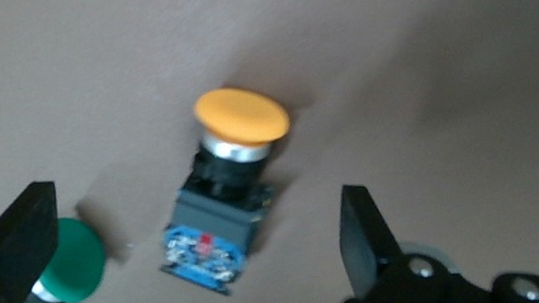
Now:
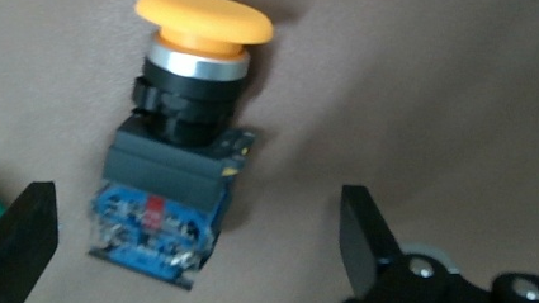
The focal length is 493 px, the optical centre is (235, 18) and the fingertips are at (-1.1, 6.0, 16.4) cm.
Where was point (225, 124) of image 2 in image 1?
[254, 184]
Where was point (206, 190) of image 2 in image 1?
[240, 231]
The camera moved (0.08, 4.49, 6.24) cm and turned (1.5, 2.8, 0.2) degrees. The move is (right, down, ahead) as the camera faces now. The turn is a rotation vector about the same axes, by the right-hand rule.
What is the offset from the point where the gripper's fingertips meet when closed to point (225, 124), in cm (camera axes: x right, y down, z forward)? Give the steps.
In image 1: (254, 184)
Lens distortion: small
Without the rotation = (254, 184) rotated by (-1.5, -2.8, -0.2) degrees = (231, 198)
Disparity in y = 198 - 124 = 74 px
Pixels from centre = 198 - 18 = 180 px
Depth = (focal length * move down - pixels from centre * move ahead) / disparity = (493 * 4.49 - 180 * 6.24) / 74 = (2213.57 - 1123.2) / 74 = 1090.37 / 74 = 14.7 cm
Right of the camera = (x - centre x) * depth / focal length = (225 - 235) * 14.7 / 493 = -0.3 cm
Down from the camera = (y - centre y) * depth / focal length = (124 - 18) * 14.7 / 493 = 3.2 cm
From the fingertips = (right, down, depth) - fingertips = (-0.3, 3.2, 14.7) - (-1.1, 6.0, 16.4) = (0.8, -2.8, -1.7) cm
Between the fingers? no
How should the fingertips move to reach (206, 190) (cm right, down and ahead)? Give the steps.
In image 1: (240, 231)
Lens distortion: small
Without the rotation = (240, 231) rotated by (-1.5, -2.8, -0.2) degrees = (217, 247)
Disparity in y = 247 - 190 = 57 px
Pixels from centre = 247 - 18 = 229 px
Depth = (focal length * move down - pixels from centre * move ahead) / disparity = (493 * 4.49 - 229 * 6.24) / 57 = (2213.57 - 1428.96) / 57 = 784.61 / 57 = 13.8 cm
Right of the camera = (x - centre x) * depth / focal length = (206 - 235) * 13.8 / 493 = -0.8 cm
Down from the camera = (y - centre y) * depth / focal length = (190 - 18) * 13.8 / 493 = 4.8 cm
From the fingertips = (right, down, depth) - fingertips = (-0.8, 4.8, 13.8) - (-1.1, 6.0, 16.4) = (0.3, -1.2, -2.6) cm
Between the fingers? maybe
